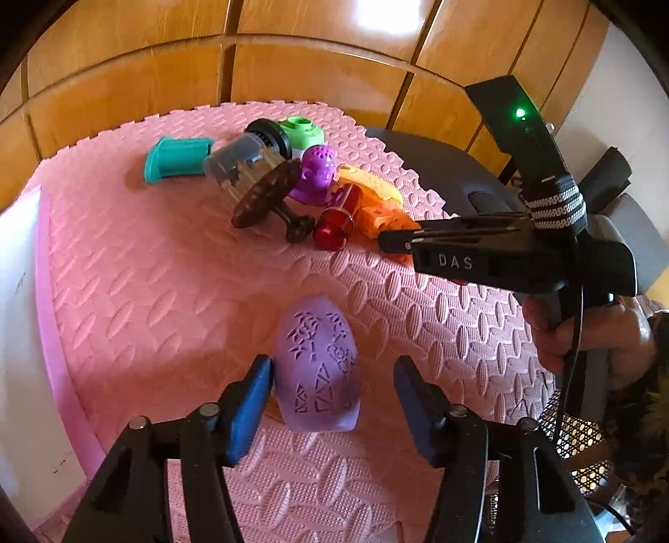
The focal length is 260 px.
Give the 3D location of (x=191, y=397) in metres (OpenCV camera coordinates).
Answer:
(-0.072, 0.055, 0.110)

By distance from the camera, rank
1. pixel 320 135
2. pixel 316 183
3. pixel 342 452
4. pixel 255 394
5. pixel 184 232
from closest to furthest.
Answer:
1. pixel 255 394
2. pixel 342 452
3. pixel 184 232
4. pixel 316 183
5. pixel 320 135

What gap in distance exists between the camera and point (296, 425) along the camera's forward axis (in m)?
0.10

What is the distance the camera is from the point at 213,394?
115 mm

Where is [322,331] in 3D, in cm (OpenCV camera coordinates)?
(-0.5, 1.8, 11.7)

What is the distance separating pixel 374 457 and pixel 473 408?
0.259 ft

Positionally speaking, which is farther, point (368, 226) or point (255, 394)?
point (368, 226)

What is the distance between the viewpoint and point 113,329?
0.11 meters

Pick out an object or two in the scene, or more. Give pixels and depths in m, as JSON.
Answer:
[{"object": "pink interlocking foam mat", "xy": [167, 292], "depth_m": 0.138}, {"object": "yellow-orange curved plastic wedge", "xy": [371, 183], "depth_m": 0.212}, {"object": "red metallic cylinder", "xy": [334, 225], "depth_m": 0.173}, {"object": "stem", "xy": [300, 227], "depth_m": 0.171}, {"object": "black ribbed cap", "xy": [277, 135], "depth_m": 0.182}, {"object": "green-and-white plastic housing", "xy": [301, 130], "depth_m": 0.226}]

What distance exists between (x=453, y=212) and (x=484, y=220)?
0.13m

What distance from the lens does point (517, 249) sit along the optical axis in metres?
0.09

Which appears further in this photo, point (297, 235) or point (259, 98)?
point (259, 98)

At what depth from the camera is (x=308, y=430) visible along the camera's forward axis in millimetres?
105

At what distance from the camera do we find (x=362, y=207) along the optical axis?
0.20 metres

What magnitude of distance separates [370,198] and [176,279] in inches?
6.49

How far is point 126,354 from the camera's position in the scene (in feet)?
0.36

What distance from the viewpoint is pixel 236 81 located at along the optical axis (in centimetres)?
30.2

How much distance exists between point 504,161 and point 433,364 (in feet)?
3.70
